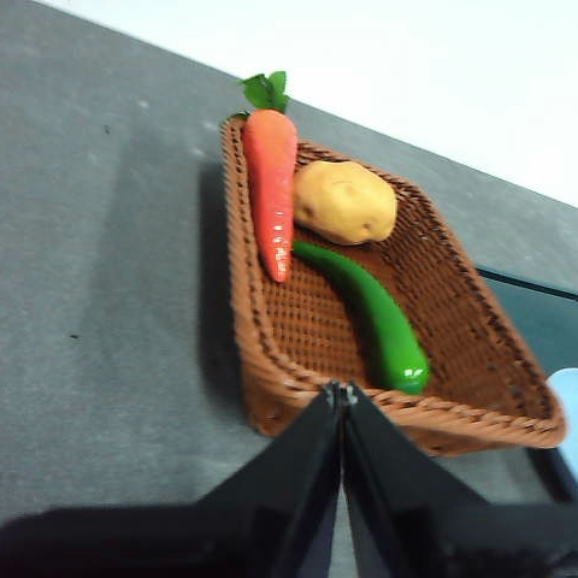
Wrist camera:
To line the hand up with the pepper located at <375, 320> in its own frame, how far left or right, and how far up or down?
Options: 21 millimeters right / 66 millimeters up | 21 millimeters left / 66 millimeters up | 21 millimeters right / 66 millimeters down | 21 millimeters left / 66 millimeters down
21 millimeters right / 66 millimeters down
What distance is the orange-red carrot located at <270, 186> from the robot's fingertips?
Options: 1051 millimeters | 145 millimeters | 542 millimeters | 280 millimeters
280 millimeters
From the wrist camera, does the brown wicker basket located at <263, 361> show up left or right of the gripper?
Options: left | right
left
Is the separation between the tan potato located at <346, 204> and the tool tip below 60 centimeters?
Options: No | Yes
Yes
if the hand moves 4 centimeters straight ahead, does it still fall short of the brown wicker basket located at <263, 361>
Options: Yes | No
Yes
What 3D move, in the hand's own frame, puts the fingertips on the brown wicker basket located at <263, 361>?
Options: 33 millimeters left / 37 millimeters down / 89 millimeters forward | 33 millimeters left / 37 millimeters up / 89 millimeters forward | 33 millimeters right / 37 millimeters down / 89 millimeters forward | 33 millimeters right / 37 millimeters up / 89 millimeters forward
33 millimeters left / 37 millimeters down / 89 millimeters forward
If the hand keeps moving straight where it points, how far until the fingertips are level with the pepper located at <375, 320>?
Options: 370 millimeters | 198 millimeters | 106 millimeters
198 millimeters
